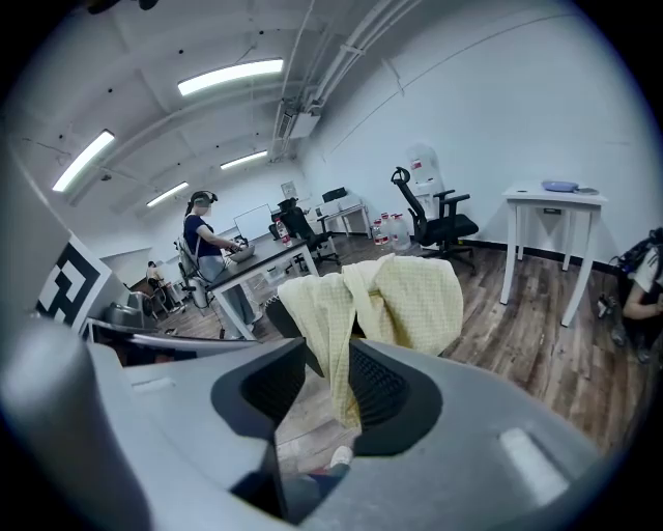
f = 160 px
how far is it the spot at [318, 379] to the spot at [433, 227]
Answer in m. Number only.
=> 1.529
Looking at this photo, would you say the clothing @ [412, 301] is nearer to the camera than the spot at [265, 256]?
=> Yep
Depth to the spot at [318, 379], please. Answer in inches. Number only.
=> 33.1
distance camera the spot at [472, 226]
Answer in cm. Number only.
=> 102.2
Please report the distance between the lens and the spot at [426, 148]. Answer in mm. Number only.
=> 1434
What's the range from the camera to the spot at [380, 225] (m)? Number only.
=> 2.226
